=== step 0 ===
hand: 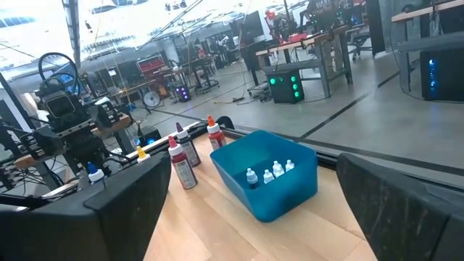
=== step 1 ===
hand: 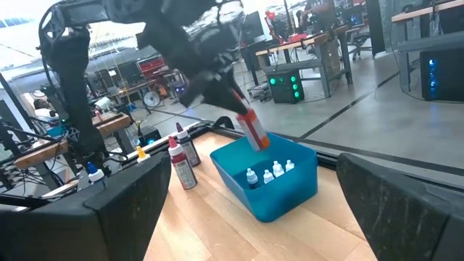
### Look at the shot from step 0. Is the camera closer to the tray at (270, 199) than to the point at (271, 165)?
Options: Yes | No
Yes

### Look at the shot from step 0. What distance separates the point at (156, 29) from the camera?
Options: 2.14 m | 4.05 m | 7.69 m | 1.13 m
4.05 m

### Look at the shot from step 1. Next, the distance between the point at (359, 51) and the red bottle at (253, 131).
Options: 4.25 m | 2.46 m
4.25 m

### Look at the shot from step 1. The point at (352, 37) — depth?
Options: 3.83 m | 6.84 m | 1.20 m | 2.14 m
3.83 m

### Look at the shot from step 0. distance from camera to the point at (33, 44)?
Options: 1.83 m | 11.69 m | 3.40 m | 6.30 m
3.40 m

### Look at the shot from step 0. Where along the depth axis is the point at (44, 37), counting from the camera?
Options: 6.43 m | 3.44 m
3.44 m

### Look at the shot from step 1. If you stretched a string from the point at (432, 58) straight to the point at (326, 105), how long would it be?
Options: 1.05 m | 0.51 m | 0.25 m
1.05 m

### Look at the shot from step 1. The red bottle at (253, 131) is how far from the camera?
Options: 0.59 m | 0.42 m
0.42 m

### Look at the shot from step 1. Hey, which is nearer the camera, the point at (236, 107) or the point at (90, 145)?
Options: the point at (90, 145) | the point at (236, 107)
the point at (236, 107)

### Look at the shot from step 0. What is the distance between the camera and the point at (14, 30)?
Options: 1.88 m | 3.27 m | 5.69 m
3.27 m

